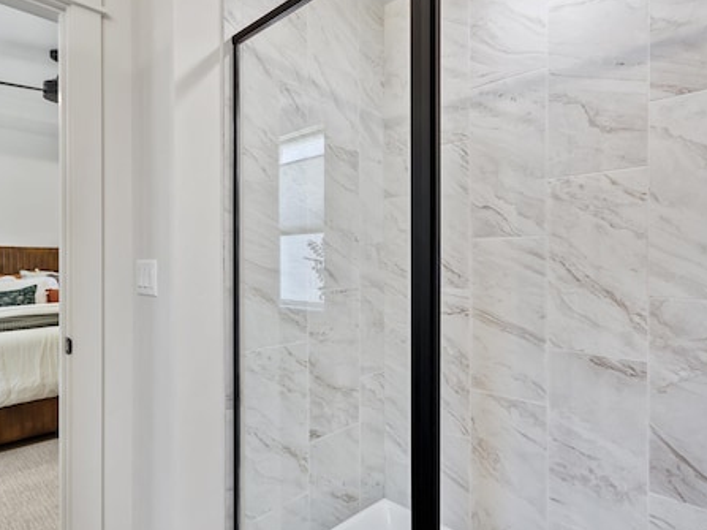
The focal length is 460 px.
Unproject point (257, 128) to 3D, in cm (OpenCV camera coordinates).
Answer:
(-34, -48, 161)

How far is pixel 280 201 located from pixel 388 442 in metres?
1.13

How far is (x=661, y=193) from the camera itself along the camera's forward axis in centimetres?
136

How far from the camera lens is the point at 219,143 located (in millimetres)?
1440

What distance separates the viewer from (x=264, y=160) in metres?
1.64

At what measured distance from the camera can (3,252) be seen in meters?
4.35

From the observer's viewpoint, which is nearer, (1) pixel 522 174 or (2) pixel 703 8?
(2) pixel 703 8

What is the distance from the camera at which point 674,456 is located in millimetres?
1358

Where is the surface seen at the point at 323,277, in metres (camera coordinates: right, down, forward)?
(-0.12, 0.05, 1.85)

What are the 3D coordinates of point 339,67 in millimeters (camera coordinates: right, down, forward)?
(-60, -815, 1887)

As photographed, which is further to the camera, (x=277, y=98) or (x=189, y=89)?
(x=277, y=98)

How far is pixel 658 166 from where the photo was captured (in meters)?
1.36

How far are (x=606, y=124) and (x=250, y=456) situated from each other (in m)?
1.60

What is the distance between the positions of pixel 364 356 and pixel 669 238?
117 cm

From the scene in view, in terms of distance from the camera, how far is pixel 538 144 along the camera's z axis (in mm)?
1599

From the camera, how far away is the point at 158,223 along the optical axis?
1404 millimetres

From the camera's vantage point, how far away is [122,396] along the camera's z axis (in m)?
1.55

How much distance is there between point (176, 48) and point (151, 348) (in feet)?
3.00

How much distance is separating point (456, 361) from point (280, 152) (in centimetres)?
104

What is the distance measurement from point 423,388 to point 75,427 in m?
1.14

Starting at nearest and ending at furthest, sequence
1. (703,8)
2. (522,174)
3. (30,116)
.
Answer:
(703,8)
(522,174)
(30,116)

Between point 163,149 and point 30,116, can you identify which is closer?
point 163,149

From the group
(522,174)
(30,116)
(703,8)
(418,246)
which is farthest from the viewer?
(30,116)
